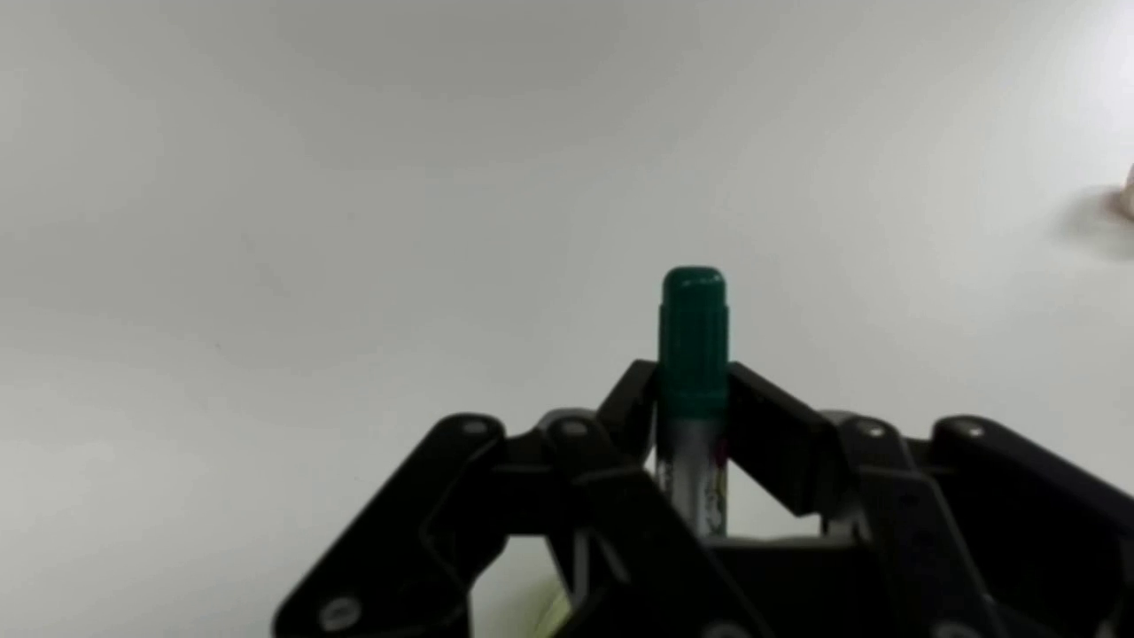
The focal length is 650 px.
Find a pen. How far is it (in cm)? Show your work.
Pixel: (694, 354)
Edges: (658, 401), (728, 402)
Size in pixels = √((728 − 658)² + (402 − 401)²) = 70 px
Actual size ≈ 1.6 cm
Depth = focal length × actual size / size in pixels = 650 × 1.6 / 70 = 14.9 cm
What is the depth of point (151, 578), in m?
0.240
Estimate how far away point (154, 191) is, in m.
0.288
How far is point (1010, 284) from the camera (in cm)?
31.9
